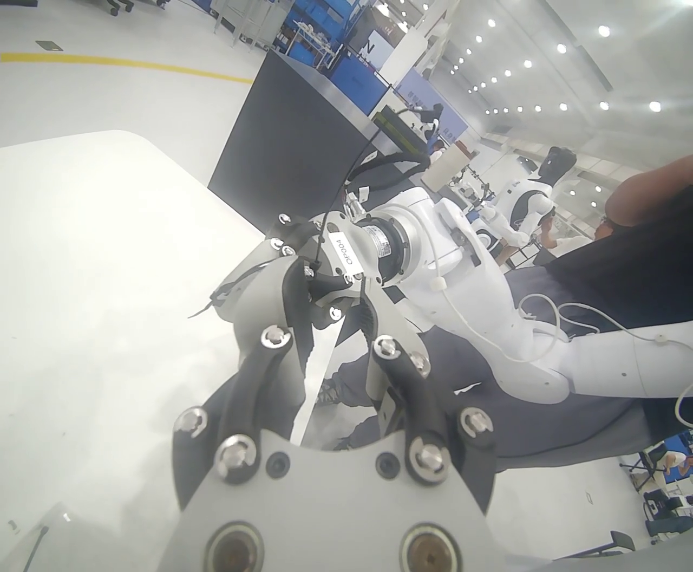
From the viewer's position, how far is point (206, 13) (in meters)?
3.911

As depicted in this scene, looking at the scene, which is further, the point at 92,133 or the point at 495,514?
the point at 495,514

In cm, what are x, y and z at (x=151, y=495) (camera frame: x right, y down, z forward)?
(-17.9, 20.3, 23.3)

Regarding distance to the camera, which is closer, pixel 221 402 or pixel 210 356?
pixel 221 402

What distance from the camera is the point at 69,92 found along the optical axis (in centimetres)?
132.0

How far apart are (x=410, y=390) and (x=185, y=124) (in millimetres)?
2415

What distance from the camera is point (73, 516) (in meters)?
0.190

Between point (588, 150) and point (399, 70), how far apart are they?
4021 millimetres

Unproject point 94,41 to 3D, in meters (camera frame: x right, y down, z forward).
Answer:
(-1.886, -1.893, 1.737)

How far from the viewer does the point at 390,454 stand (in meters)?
0.063

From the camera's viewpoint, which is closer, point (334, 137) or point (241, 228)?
point (241, 228)

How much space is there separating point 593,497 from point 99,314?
4257 millimetres

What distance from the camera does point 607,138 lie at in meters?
4.114

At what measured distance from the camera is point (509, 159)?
5.208 metres

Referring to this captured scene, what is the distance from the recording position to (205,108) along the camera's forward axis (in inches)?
84.47

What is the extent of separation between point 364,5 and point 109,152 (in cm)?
627.4

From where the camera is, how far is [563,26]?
352.9 centimetres

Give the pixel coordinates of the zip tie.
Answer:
(216,298)
